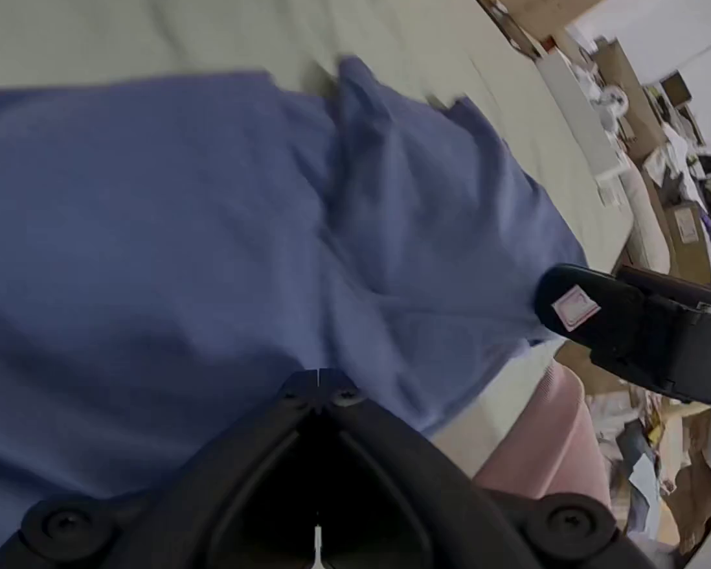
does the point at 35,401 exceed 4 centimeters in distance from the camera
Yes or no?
yes
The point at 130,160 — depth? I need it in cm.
Roughly 11.0 centimeters.
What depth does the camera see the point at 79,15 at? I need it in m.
The camera is 0.107 meters from the point at 79,15.
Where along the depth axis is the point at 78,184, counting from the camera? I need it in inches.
The camera is 3.8 inches from the point at 78,184.
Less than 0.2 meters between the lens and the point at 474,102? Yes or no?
no
